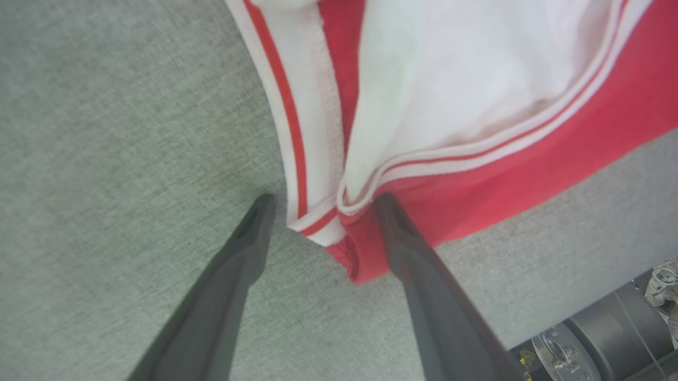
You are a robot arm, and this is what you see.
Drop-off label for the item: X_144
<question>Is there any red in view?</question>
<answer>Yes, there is red in view.</answer>
<question>Please report the distance between the lens and the garment at pixel (476, 175). Give it in meters. No need to be exact.</question>
<answer>That's 0.10 m.</answer>
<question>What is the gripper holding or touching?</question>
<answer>It seems to be pinching the edge of a red and white piece of cloth.</answer>
<question>Which one is deeper in the image, the spot at (286, 244) or the spot at (170, 48)?</question>
<answer>The spot at (286, 244) sits farther back.</answer>
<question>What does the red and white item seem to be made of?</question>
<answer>Fabric</answer>
<question>If you measured straight from the garment at pixel (476, 175) to the spot at (170, 48) with a ruler, what would you get, in meters? No need to be exact.</question>
<answer>Roughly 0.11 m in a straight line.</answer>
<question>what is distance of the spot at (74, 57) to the camera
Give it in meters. No need to be exact.</question>
<answer>About 0.07 m from the camera.</answer>
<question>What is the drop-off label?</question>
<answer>X_144</answer>
